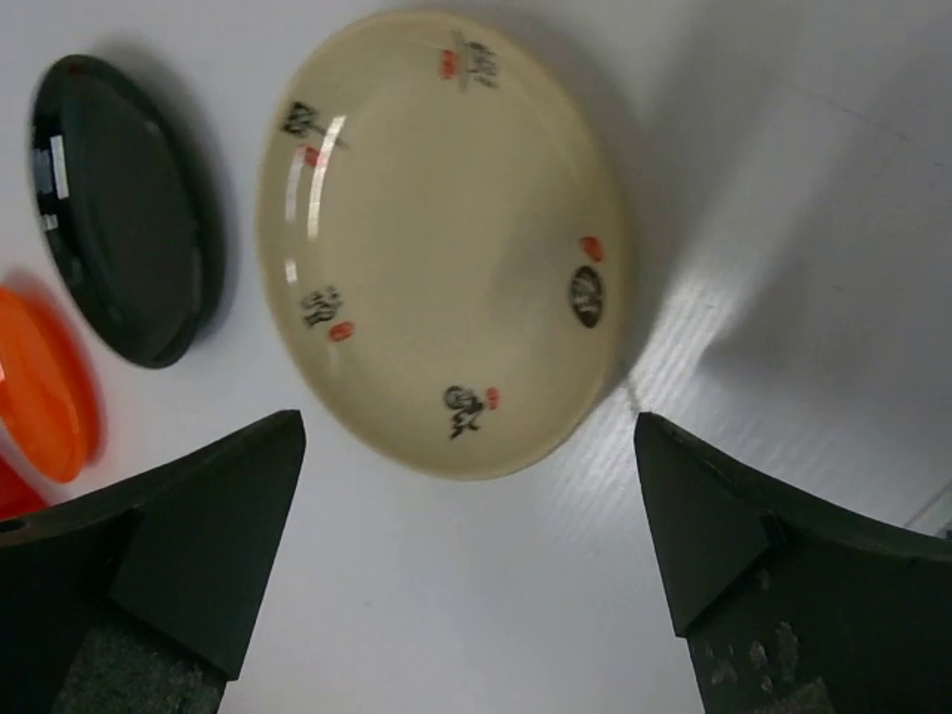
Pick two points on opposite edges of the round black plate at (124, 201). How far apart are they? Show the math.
Actual size ≈ 13.8 cm
Edge pixels: (57, 62), (187, 347)
Apparent size = sqrt((187 - 57)^2 + (347 - 62)^2) = 313 px
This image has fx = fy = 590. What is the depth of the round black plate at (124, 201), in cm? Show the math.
Distance = focal length * actual size / apparent size = 590 * 13.8 / 313 = 26.0 cm
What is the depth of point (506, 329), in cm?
19.3
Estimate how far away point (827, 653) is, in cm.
6.6
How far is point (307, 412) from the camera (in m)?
0.262
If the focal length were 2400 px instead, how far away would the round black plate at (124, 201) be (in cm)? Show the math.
Distance = focal length * actual size / apparent size = 2400 * 13.8 / 313 = 105.8 cm
